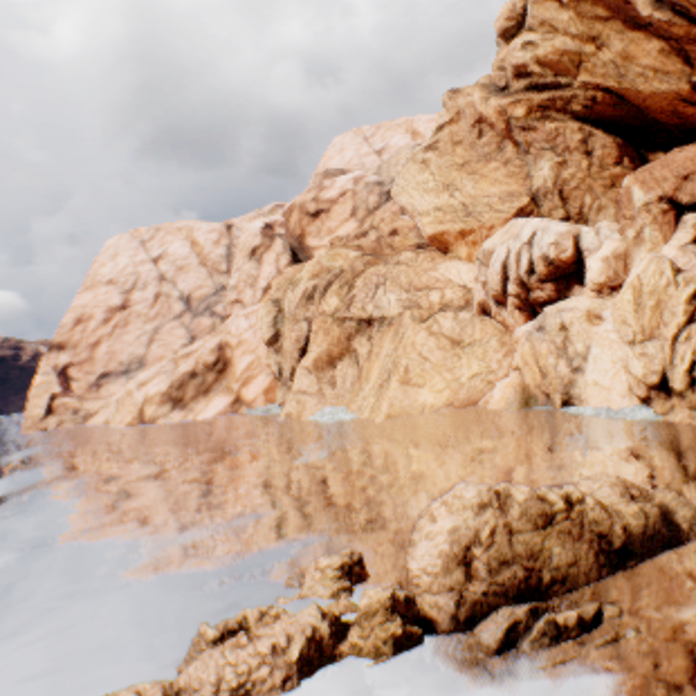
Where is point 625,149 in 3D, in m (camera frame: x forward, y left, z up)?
(52.21, -21.66, 15.42)

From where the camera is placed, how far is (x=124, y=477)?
1924 inches

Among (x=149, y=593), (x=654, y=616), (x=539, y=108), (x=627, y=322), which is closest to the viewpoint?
(x=654, y=616)

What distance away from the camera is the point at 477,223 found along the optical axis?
2499 inches

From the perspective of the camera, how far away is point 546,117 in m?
54.4

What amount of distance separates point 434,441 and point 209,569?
19.3 meters

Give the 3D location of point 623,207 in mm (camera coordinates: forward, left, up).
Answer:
(47025, -19065, 9689)

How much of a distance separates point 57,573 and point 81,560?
1333 millimetres

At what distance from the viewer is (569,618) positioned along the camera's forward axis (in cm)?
1625

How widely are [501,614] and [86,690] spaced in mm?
9519

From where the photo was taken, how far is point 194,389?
82.8m

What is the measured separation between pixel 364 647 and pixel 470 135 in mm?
54661

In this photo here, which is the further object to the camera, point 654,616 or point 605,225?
point 605,225

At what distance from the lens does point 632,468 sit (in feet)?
95.0

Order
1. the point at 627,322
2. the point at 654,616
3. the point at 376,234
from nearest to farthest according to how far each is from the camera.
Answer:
the point at 654,616 → the point at 627,322 → the point at 376,234

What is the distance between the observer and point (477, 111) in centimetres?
6126

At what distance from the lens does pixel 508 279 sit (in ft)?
180

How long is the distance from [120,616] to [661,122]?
49024 millimetres

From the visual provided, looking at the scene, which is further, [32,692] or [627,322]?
[627,322]

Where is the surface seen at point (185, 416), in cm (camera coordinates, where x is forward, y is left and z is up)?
(8130, 1677, -642)

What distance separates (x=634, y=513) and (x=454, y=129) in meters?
51.6

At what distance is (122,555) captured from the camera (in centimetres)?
2983

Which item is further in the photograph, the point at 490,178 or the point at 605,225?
the point at 490,178
